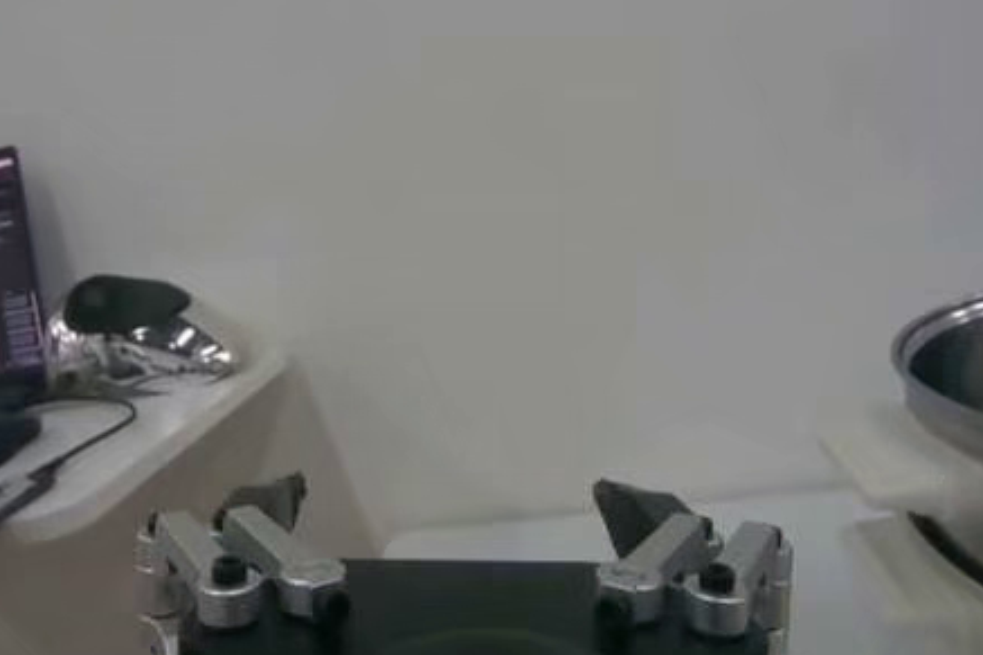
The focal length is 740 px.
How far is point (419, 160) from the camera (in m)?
0.691
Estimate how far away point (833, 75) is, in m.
0.612
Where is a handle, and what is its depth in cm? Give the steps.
Position in the image: (907, 471)
Opposite edges: (836, 418), (970, 516)
Span in the image = √((970 − 836)² + (516 − 418)²) = 166 px
Real span ≈ 7.3 cm
Depth = focal length × real span ÷ span in the image = 740 × 7.3 ÷ 166 = 32.5 cm
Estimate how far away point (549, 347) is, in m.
0.704
